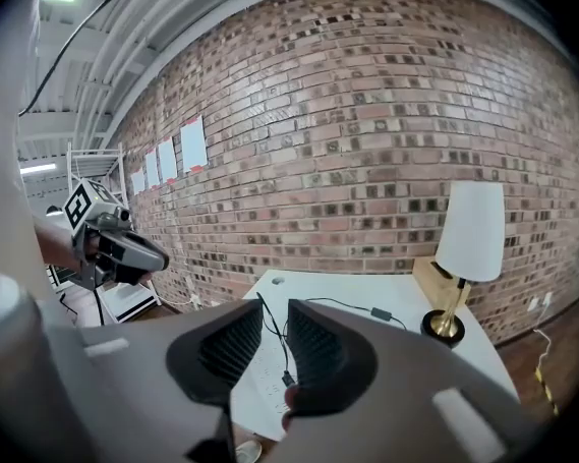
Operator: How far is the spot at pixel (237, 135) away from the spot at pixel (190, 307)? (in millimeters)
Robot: That's roughly 1479 mm.
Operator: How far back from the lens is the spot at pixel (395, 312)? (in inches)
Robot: The camera is 15.8 in from the spot at pixel (395, 312).
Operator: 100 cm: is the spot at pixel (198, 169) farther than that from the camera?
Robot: No.
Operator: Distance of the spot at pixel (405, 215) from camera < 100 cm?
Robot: Yes.
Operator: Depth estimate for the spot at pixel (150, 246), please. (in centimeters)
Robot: Close to 19.2 cm.
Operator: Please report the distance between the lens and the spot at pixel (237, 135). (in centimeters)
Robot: Depth: 62.7 cm.
